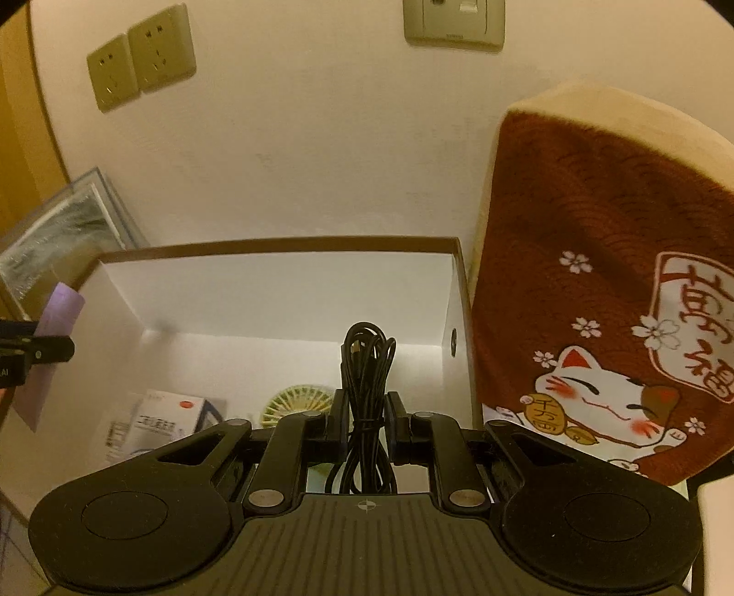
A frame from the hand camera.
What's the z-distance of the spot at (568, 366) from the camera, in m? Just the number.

0.186

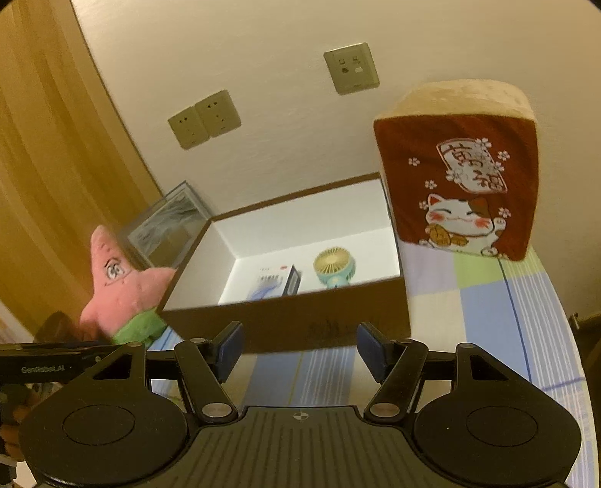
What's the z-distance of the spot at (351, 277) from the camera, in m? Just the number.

0.457

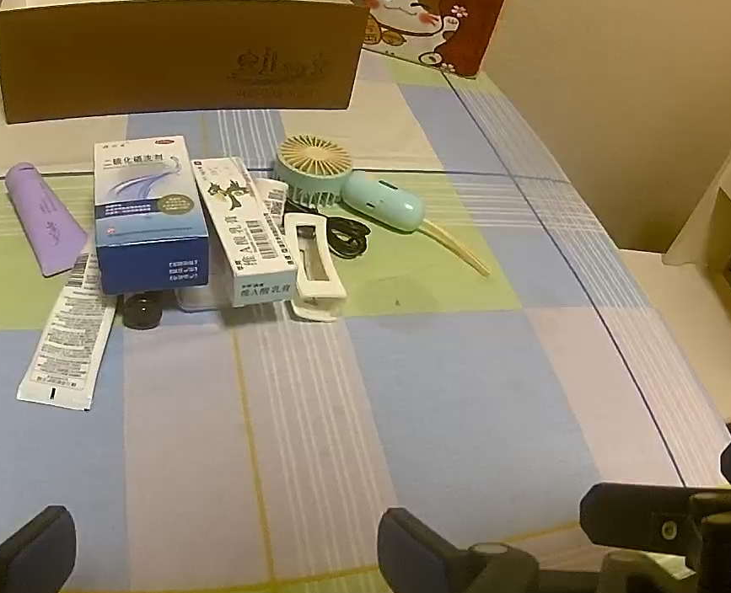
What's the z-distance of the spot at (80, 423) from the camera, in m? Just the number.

0.324

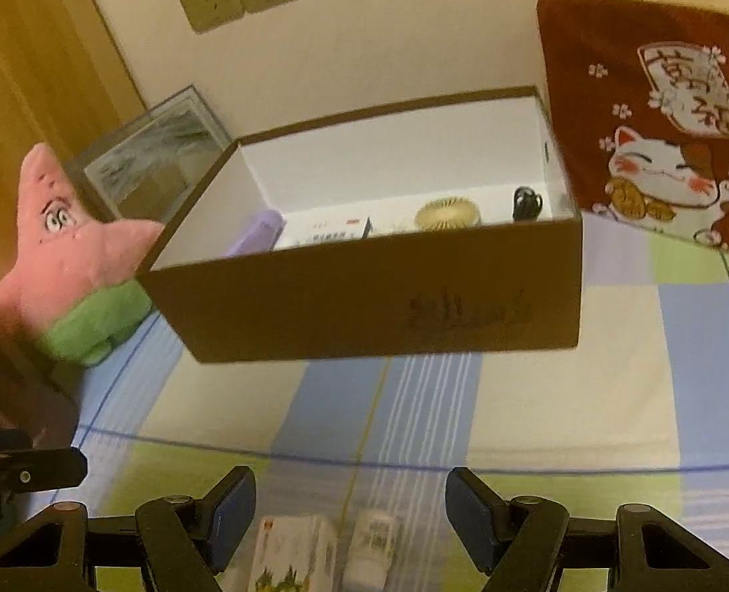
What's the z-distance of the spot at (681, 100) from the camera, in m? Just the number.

0.330

